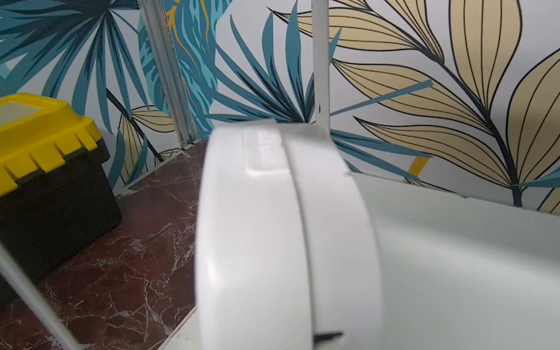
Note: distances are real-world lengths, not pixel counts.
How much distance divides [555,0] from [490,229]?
1.096 ft

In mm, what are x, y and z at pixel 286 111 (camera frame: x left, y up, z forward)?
(-13, 109, 626)

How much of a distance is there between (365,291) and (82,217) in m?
0.485

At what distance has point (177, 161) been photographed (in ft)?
2.193

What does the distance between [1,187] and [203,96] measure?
16.66 inches

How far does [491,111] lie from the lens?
447mm

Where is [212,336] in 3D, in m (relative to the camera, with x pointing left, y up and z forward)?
(0.014, -0.031, 0.064)

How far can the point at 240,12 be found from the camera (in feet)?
1.925

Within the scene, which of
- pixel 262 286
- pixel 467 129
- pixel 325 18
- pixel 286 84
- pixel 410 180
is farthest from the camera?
pixel 286 84

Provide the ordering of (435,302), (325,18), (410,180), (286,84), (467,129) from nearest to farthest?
1. (435,302)
2. (325,18)
3. (467,129)
4. (410,180)
5. (286,84)

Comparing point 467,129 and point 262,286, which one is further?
point 467,129

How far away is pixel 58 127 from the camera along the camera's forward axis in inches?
16.29

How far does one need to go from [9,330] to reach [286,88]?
50.7cm

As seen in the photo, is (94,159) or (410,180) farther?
(410,180)

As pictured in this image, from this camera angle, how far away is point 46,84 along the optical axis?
0.542 meters

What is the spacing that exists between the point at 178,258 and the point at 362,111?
14.14 inches

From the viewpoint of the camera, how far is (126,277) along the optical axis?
0.416m

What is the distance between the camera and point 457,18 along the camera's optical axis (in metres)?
0.425

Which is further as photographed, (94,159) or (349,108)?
(349,108)

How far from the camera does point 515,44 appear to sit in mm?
405

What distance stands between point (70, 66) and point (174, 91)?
203 millimetres

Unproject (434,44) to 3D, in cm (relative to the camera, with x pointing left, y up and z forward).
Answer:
(-21.1, 16.3, 45.1)

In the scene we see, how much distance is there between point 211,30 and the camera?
635 mm
